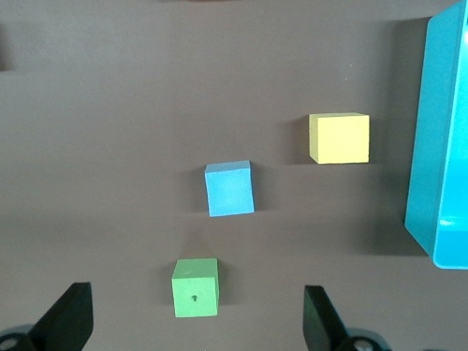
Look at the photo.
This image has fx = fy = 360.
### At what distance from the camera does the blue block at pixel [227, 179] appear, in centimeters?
47.3 centimeters

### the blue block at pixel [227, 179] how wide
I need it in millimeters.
58 millimeters

